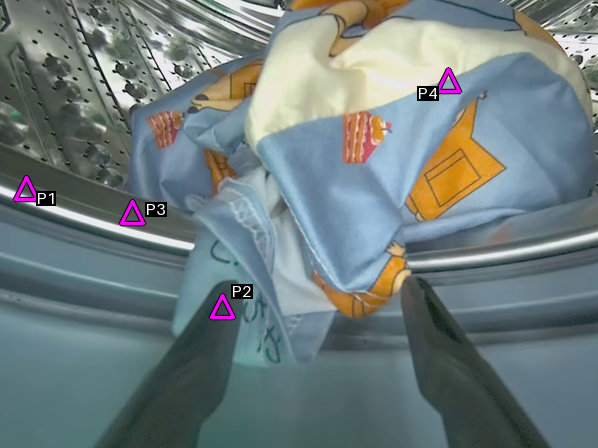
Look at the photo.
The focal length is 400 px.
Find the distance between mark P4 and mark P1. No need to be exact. It comes to 6 in.
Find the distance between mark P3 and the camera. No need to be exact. Depth: 6 in.
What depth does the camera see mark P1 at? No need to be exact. Looks like 5 in.
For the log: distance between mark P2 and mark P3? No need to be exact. Looks like 4 in.
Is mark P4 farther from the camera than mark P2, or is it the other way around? I think mark P4.
